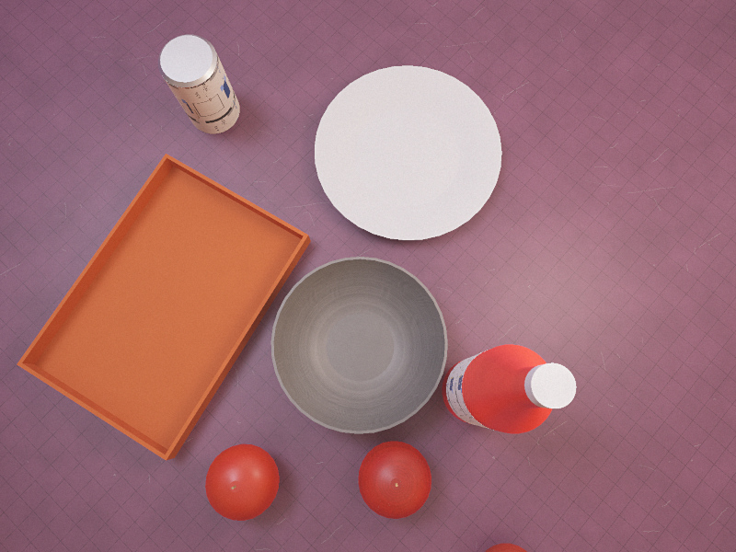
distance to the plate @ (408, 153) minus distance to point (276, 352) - 10.5cm.
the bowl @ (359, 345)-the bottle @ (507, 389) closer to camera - The bottle.
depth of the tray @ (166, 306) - 69.6cm.
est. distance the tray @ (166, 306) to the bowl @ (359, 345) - 24.0cm.
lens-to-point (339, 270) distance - 66.0cm.
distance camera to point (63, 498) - 65.3cm.
